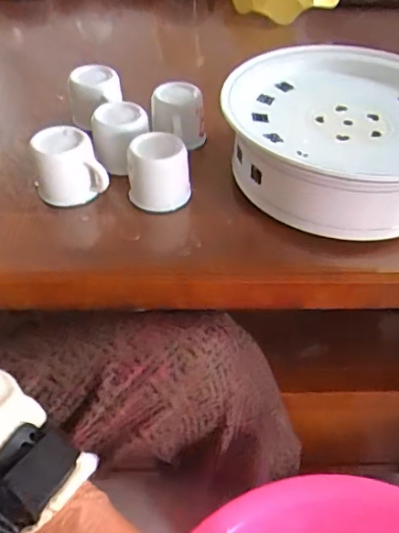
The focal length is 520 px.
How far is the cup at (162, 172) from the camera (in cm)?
45.8
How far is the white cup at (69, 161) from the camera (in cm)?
45.7
